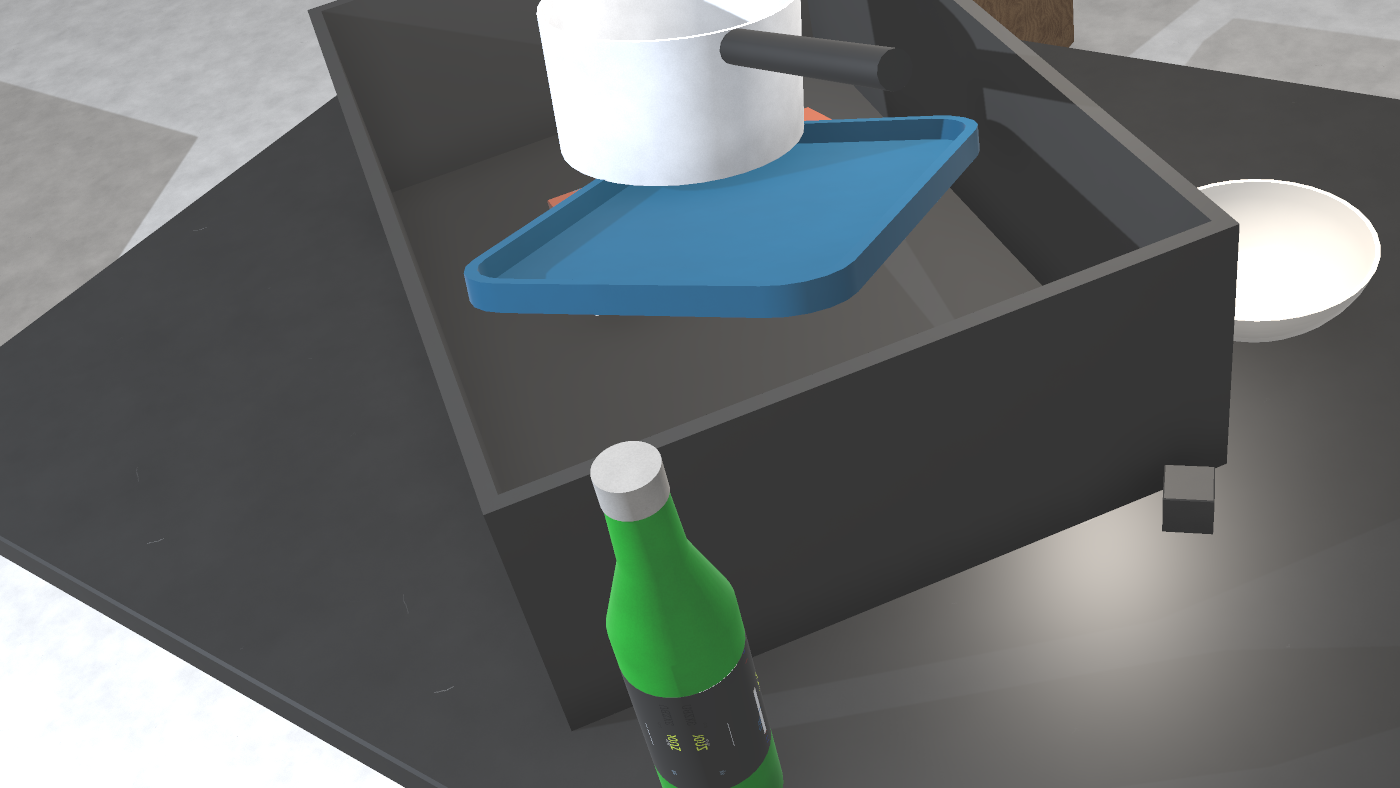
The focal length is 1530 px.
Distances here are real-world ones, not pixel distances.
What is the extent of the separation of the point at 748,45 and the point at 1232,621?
41.7 cm

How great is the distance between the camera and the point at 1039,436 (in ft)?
2.645

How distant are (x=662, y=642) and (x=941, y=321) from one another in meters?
0.420

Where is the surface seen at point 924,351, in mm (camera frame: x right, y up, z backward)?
(109, 21, -742)

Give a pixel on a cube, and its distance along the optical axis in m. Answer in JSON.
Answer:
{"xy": [1188, 499], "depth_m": 0.824}

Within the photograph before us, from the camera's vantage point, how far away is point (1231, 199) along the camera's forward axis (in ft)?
3.257

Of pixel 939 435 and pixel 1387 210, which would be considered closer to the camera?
pixel 939 435

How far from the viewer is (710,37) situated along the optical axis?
912 mm

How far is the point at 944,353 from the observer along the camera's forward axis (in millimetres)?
747

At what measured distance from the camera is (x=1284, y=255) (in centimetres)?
98.3

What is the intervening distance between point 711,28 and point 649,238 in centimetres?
24.5

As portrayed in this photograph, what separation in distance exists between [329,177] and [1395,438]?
86.1cm

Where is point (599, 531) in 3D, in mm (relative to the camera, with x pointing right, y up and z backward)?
(-49, -67, -740)

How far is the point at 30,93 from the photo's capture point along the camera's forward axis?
321.5 cm

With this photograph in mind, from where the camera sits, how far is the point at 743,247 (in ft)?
2.796

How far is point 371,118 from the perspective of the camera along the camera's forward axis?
121.6cm

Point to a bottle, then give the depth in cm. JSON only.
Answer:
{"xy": [679, 636], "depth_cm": 65.9}
